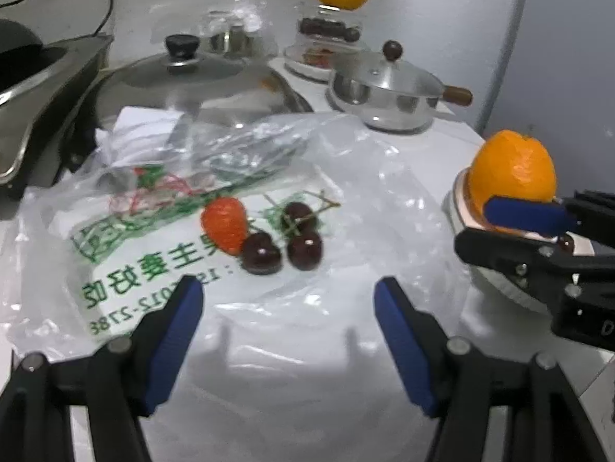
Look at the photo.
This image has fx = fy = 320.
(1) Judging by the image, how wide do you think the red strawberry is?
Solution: 36 millimeters.
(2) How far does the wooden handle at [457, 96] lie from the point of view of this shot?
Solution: 411 millimeters.
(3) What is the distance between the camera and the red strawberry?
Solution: 219 millimeters.
